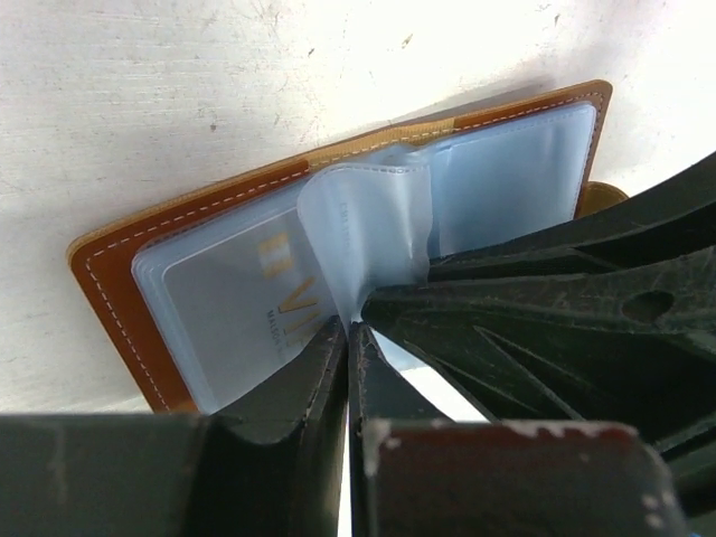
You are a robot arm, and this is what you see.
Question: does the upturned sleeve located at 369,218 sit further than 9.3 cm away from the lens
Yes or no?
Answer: yes

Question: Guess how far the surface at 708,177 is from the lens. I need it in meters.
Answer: 0.11 m from the camera.

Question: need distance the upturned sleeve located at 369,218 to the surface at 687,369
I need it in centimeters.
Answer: They're about 8 cm apart.

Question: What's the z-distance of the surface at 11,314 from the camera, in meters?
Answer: 0.10 m.

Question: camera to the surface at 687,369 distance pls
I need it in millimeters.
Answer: That's 97 mm.

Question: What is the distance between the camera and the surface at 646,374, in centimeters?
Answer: Looks like 10 cm.

